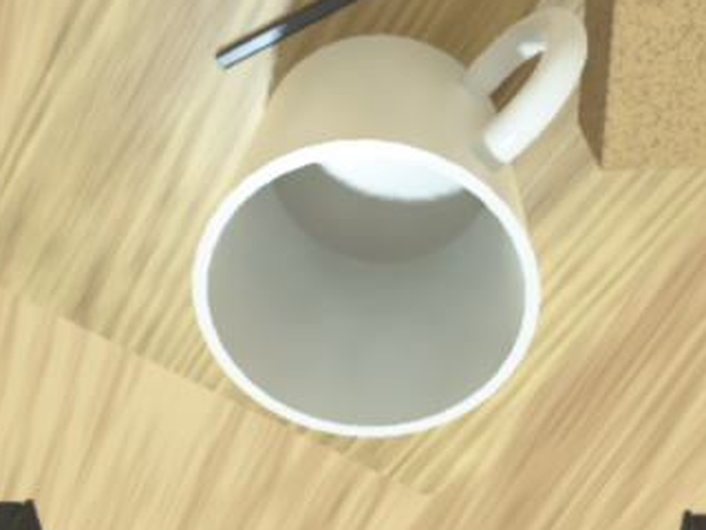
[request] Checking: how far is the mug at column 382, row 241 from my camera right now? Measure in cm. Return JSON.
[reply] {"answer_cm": 28.7}
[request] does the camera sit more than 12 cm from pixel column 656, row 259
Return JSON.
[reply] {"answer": true}
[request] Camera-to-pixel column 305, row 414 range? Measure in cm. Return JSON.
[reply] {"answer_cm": 21.4}
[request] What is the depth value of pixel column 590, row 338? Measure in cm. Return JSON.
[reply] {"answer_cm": 30.6}
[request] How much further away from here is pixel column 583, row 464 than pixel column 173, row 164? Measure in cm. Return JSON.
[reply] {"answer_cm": 5.3}
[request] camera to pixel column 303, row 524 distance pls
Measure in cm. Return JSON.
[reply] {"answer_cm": 36.4}
